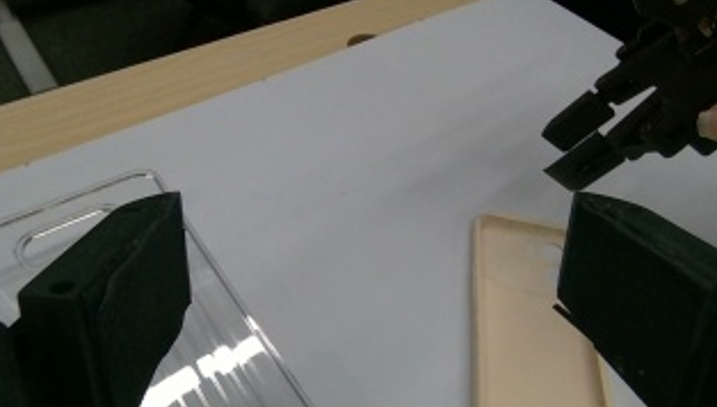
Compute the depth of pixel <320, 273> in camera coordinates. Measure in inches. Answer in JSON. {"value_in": 12.8}
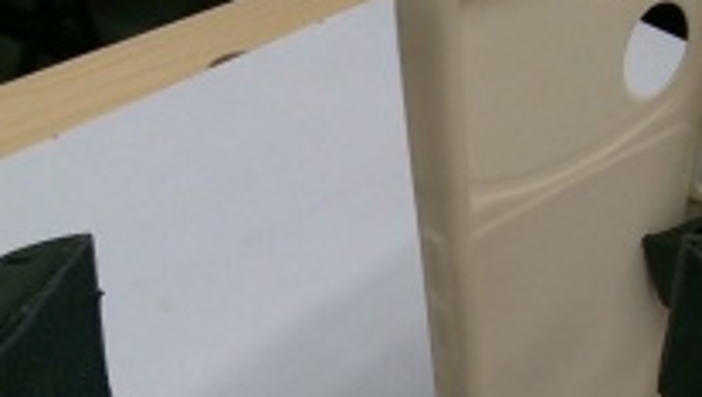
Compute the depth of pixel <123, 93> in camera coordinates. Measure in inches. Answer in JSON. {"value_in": 19.1}
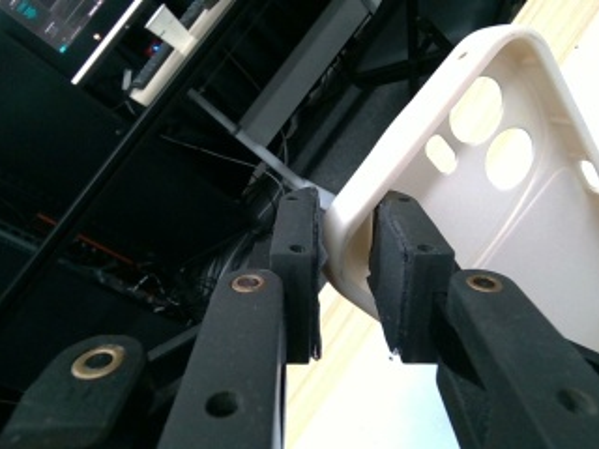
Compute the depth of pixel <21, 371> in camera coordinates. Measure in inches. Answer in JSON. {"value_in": 46.6}
